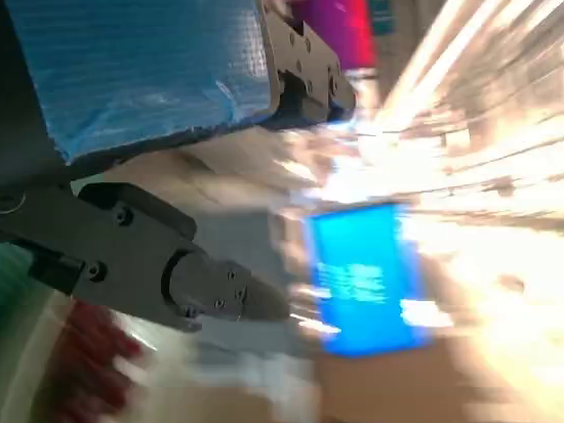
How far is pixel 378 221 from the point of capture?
4.879 feet

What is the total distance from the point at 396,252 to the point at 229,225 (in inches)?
26.41

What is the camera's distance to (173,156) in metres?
2.555

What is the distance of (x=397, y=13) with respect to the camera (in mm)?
4314

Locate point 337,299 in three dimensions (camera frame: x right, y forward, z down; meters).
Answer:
(0.213, 1.535, 0.336)

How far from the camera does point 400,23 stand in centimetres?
431.9

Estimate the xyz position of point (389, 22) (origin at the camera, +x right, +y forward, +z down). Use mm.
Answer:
(1165, 4332, -2063)

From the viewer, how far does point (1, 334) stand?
268 millimetres

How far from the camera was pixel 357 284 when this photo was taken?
4.997 ft

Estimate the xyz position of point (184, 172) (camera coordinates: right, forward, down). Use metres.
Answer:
(-0.652, 2.683, -0.260)

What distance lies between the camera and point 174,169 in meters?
2.526

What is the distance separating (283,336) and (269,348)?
59 millimetres

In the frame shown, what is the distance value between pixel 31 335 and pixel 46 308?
0.018 m

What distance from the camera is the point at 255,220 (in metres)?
1.158

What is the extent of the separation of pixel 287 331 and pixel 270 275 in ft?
0.569

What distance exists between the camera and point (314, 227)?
59.08 inches
